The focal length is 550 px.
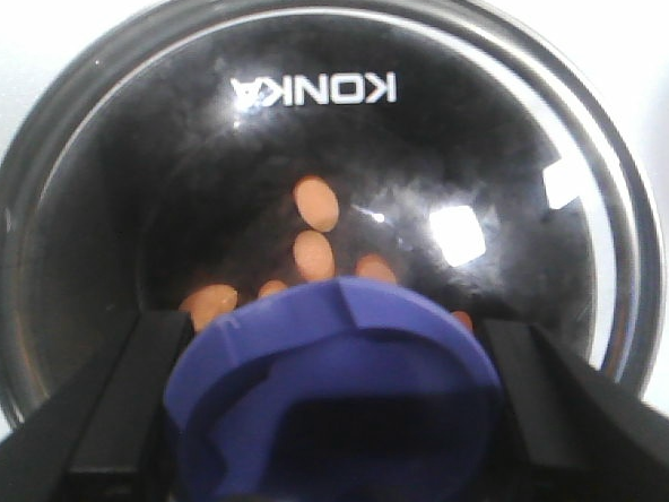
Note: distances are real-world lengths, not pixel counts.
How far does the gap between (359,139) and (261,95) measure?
0.156ft

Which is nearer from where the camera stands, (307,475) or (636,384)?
(307,475)

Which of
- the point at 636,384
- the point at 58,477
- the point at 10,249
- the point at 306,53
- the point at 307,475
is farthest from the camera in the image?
the point at 306,53

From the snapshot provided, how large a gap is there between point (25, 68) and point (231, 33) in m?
0.09

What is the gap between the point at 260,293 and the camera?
234 mm

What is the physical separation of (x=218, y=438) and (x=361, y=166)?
175mm

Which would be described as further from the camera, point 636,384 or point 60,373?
point 636,384

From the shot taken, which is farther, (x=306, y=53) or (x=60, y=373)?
(x=306, y=53)

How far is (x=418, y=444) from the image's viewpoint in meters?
0.10

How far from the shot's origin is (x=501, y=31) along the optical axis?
0.25 m

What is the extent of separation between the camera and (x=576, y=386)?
0.278 feet

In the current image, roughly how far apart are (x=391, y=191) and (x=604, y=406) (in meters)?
0.18

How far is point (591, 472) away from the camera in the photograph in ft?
0.25

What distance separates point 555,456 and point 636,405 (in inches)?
0.58

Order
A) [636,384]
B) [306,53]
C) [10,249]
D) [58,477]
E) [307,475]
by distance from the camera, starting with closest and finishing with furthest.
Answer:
[58,477], [307,475], [10,249], [636,384], [306,53]

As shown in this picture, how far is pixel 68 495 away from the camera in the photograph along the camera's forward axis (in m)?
0.07

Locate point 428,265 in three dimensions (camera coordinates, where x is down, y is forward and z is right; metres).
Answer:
(0.006, 0.251, 0.043)

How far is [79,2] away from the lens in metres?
0.24

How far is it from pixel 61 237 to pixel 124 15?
0.10 meters

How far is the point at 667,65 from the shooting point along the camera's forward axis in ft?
0.87

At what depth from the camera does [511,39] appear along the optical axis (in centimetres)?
24.7

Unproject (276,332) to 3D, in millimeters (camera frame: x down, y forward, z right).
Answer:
(12, 84, -9)

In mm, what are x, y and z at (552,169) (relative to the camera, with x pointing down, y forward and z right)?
(-37, 249, 98)
